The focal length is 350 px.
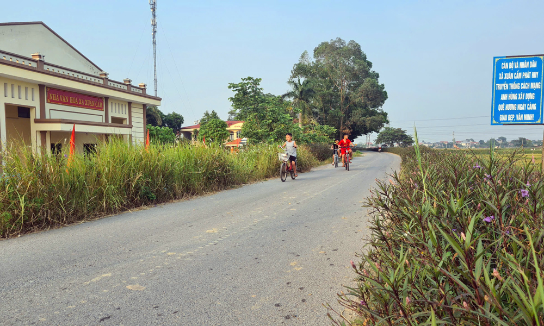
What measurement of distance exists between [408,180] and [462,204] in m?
1.86

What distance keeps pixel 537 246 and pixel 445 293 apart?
2.26ft

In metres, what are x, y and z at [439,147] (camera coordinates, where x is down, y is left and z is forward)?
(-0.45, -4.90, 10.15)

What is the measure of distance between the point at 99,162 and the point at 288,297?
5.59 metres

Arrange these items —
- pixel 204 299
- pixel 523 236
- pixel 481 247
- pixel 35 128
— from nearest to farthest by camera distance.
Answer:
1. pixel 481 247
2. pixel 523 236
3. pixel 204 299
4. pixel 35 128

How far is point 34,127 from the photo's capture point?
16.1 meters

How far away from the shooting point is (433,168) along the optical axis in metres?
3.97

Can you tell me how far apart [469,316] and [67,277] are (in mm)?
3745

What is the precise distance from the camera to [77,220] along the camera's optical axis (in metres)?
6.22

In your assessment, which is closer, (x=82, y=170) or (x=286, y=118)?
(x=82, y=170)

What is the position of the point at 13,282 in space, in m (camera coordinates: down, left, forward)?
(1.21, 2.62, 3.52)

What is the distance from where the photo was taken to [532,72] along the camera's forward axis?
26.6 ft

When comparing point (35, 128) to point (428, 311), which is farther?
point (35, 128)

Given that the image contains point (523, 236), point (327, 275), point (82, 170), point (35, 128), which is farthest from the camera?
point (35, 128)

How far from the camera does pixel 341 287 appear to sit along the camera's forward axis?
3348mm

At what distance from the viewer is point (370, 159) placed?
32250mm

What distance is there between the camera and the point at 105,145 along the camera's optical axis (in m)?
7.86

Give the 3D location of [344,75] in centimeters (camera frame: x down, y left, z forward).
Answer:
(-1445, -1186, 5694)

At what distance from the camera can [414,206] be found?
2.46m

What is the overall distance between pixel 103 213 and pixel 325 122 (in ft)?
174

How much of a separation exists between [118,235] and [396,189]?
13.5 feet

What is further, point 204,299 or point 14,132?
point 14,132

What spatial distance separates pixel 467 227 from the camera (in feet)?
5.76
